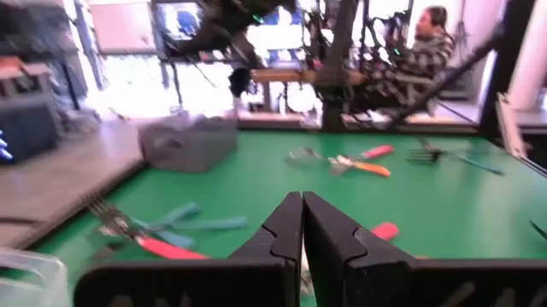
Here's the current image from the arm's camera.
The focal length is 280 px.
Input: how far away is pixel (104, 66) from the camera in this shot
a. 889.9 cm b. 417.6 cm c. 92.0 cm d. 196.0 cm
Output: b. 417.6 cm
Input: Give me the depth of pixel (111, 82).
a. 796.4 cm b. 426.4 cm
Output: b. 426.4 cm
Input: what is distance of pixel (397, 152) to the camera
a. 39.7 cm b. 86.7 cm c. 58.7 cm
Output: c. 58.7 cm
